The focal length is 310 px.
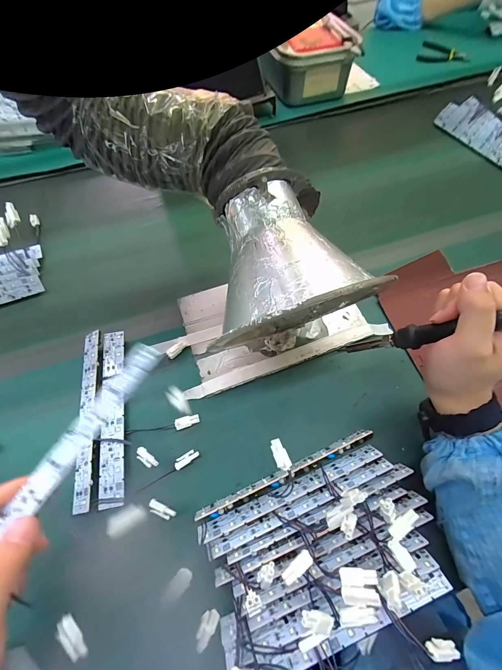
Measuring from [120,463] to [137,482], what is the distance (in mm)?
27

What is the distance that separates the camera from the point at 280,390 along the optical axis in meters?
0.36

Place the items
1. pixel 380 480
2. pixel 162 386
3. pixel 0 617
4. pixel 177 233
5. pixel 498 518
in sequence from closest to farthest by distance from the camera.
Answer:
pixel 0 617 < pixel 498 518 < pixel 380 480 < pixel 162 386 < pixel 177 233

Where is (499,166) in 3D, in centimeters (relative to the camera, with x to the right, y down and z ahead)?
(45.9, -31.2, 56.8)

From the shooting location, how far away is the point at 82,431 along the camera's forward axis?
23.6 cm

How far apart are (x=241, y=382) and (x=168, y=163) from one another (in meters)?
0.23

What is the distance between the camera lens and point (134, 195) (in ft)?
1.92

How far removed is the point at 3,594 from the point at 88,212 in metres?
0.54

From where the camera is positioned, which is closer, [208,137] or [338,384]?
[208,137]

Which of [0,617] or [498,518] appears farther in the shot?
[498,518]

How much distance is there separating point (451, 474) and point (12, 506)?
0.33 meters

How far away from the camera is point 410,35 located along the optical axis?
872 millimetres

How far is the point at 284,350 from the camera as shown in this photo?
1.220 ft

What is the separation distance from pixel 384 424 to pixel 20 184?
0.69 meters

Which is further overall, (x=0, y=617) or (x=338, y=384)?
(x=338, y=384)

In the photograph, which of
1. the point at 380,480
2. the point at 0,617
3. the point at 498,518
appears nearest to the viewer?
the point at 0,617

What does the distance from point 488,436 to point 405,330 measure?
0.344 feet

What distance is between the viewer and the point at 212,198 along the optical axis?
28.6cm

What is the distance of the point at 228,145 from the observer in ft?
0.86

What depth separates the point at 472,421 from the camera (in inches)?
10.06

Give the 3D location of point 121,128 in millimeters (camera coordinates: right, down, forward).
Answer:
(-112, -178, 265)

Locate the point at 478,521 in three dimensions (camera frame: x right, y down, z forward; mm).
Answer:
(191, 157, 259)

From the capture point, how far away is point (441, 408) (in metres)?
0.27
